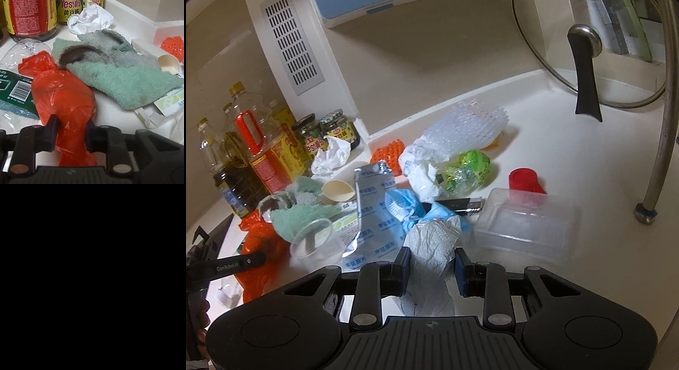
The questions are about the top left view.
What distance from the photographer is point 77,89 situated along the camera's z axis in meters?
0.161

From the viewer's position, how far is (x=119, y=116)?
0.752 ft

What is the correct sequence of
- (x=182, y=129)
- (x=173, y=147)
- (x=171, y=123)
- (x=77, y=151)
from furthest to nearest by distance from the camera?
(x=171, y=123)
(x=182, y=129)
(x=77, y=151)
(x=173, y=147)

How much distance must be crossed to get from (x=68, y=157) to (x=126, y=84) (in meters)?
0.108

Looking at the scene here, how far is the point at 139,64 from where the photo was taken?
213 millimetres

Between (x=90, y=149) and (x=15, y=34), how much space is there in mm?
310

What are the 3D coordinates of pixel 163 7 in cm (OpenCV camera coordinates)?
(15.3, -16.8, 30.7)

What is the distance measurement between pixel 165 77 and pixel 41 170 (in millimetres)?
178

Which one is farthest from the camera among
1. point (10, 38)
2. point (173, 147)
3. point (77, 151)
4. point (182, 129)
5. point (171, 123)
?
point (10, 38)

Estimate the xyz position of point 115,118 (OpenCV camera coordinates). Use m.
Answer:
(0.032, 0.035, 0.227)

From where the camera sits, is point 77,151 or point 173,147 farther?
point 77,151

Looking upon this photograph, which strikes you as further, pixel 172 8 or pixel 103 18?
pixel 103 18

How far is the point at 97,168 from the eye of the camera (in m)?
0.064

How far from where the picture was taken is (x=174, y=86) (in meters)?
0.195

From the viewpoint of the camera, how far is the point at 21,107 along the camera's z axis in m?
0.203

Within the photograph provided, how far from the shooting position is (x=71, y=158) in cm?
13.2

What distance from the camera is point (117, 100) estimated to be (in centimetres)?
20.3

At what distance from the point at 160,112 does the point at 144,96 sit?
40 mm

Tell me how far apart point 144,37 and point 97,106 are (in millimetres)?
208

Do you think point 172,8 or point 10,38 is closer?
point 172,8

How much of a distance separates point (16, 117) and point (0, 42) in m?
0.210

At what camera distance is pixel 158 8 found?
0.304m

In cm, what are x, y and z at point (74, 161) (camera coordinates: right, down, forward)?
(-1.3, 5.6, 13.2)
